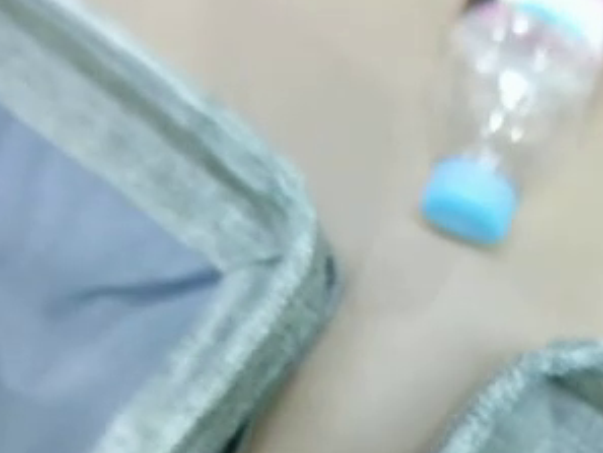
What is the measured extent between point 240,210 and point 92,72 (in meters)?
0.08

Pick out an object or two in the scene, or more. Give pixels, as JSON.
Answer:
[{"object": "clear plastic bottle", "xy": [528, 31]}]

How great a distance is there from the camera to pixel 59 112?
295 mm

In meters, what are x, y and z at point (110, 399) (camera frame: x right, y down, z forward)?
(-0.072, 0.061, 0.266)

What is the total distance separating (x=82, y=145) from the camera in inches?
11.47

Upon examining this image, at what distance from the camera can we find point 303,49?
302 mm

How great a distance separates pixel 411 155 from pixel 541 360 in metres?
0.13

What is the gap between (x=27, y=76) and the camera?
301mm

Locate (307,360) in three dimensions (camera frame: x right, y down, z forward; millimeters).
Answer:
(2, 48, 269)

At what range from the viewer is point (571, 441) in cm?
24.3

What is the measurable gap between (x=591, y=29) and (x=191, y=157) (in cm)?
15.1

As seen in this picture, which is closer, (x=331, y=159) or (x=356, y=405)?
(x=356, y=405)

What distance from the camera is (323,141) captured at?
291mm

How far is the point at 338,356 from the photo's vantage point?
0.27 m

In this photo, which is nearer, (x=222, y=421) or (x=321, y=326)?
(x=222, y=421)

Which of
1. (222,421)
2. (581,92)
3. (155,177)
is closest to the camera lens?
(222,421)

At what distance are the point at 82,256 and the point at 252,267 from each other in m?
0.07

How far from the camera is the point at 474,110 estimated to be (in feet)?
0.83
